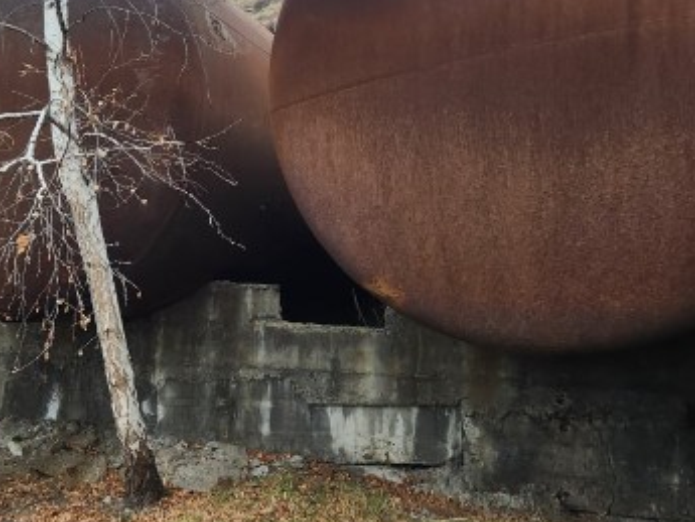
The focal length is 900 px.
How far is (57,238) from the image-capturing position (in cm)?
555

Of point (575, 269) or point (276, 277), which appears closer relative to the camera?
point (575, 269)

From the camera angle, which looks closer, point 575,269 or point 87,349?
point 575,269

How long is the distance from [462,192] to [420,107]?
1.52 ft

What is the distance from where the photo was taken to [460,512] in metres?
5.43

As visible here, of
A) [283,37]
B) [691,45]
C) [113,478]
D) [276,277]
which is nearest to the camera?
[691,45]

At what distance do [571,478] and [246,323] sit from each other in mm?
2185

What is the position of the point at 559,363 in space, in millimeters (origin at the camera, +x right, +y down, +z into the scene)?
(1186, 573, 5442)

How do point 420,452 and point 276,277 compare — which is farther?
point 276,277

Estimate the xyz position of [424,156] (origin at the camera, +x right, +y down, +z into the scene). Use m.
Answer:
(0.37, -0.52, 4.50)

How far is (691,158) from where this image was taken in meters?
4.18

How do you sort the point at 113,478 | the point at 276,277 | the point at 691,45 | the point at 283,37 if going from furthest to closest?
the point at 276,277
the point at 113,478
the point at 283,37
the point at 691,45

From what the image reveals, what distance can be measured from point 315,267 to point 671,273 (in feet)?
14.3

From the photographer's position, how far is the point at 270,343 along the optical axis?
6041 mm

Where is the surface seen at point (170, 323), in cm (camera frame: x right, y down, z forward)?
(-125, 44, 631)

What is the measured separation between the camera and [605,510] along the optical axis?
5344 mm

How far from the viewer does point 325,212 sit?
4.94m

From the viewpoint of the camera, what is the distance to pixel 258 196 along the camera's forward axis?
691 cm

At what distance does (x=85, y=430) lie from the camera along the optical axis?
6472 millimetres

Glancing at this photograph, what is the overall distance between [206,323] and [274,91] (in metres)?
1.90

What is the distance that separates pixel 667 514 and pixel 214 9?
440cm

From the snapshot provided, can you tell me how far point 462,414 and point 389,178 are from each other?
1.74 m

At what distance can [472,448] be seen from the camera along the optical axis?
5.62 meters
